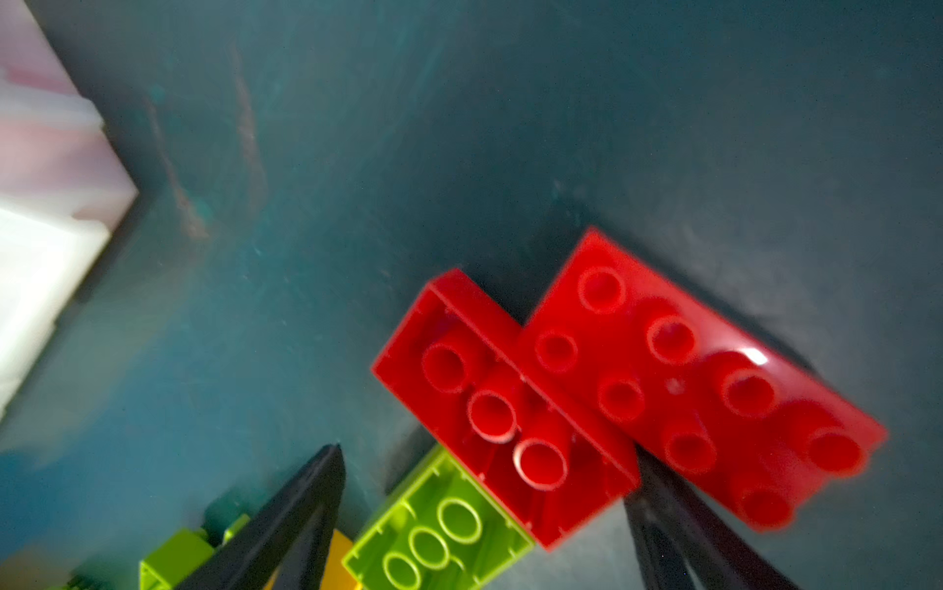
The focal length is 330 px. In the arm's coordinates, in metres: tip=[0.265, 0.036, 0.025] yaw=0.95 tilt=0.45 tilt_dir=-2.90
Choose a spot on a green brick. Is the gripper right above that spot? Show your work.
Green brick: at (440, 537)
Going straight down, the gripper lands at: (469, 461)
Gap right in the picture: about -0.008 m
Gap up in the picture: about -0.022 m
Picture right, in the arm's axes = (cos(yaw), sin(yaw)) = (cos(0.95), sin(0.95)) = (0.582, 0.813)
Picture up, in the arm's axes = (-sin(yaw), cos(yaw)) = (-0.813, 0.582)
Move = gap right * picture right + gap up * picture up = -0.008 * (0.582, 0.813) + (-0.022) * (-0.813, 0.582) = (0.013, -0.019) m
New position = tip + move = (0.265, 0.036) + (0.013, -0.019) = (0.278, 0.017) m
Distance to move = sqrt(0.013^2 + (-0.019)^2) = 0.023 m
Lined up (within 0.02 m)? 0.023 >= 0.02, so no
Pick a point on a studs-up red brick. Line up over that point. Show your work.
Studs-up red brick: at (624, 365)
Going straight down, the gripper lands at: (469, 461)
Gap right in the picture: about 0.037 m
Gap up in the picture: about 0.034 m
Picture right, in the arm's axes = (cos(yaw), sin(yaw)) = (cos(0.95), sin(0.95)) = (0.582, 0.813)
Picture up, in the arm's axes = (-sin(yaw), cos(yaw)) = (-0.813, 0.582)
Move = gap right * picture right + gap up * picture up = 0.037 * (0.582, 0.813) + 0.034 * (-0.813, 0.582) = (-0.006, 0.050) m
New position = tip + move = (0.265, 0.036) + (-0.006, 0.050) = (0.259, 0.086) m
Distance to move = sqrt((-0.006)^2 + 0.050^2) = 0.050 m
Lined up to begin with (within 0.02 m)? 0.050 >= 0.02, so no
